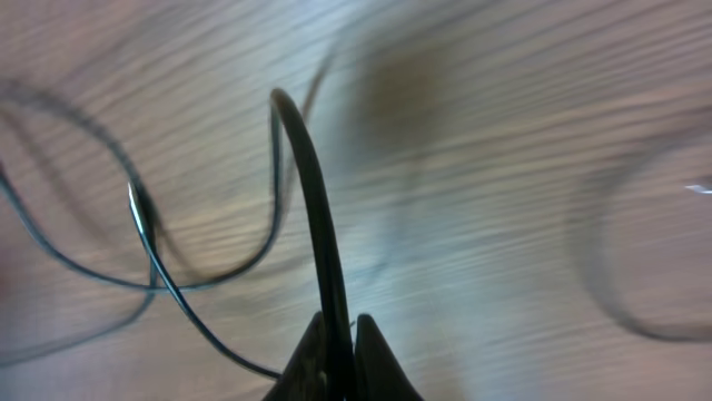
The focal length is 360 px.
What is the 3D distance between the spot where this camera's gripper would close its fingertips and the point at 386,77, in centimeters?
15.5

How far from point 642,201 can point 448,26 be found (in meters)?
0.169

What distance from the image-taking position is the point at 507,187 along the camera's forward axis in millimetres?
232

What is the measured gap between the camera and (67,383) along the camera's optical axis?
33.3 centimetres

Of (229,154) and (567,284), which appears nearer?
(229,154)

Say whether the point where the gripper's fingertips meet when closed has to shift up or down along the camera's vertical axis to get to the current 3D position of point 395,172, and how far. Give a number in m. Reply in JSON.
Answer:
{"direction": "up", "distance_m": 0.052}

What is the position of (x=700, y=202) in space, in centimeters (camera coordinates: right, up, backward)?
(22.3, -0.2, -23.0)

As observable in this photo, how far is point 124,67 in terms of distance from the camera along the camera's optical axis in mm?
213

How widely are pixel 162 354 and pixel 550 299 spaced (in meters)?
0.320

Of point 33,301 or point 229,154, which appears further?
point 33,301

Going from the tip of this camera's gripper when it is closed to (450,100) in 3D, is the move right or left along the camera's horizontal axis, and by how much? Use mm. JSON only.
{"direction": "right", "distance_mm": 57}

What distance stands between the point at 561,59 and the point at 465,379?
255 millimetres

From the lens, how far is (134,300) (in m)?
0.287

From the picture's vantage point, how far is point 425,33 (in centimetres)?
19.7

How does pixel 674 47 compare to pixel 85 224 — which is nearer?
pixel 674 47

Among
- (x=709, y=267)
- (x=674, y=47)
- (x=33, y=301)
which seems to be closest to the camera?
(x=674, y=47)

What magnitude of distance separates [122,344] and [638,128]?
1.362 feet

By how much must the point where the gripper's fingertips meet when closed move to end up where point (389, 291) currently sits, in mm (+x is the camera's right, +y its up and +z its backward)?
(28, -34, -176)

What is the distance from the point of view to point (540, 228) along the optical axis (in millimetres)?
243

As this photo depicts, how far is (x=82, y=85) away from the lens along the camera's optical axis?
8.60 inches

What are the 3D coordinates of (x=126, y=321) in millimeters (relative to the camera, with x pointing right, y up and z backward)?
(-188, -101, -297)

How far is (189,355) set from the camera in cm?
31.0

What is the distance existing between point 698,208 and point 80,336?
47.6 cm

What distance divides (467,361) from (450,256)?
0.105 metres

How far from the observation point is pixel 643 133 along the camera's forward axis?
213 millimetres

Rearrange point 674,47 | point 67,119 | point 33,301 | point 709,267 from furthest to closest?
1. point 33,301
2. point 709,267
3. point 67,119
4. point 674,47

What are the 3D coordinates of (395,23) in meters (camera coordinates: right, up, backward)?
(0.023, 0.095, -0.196)
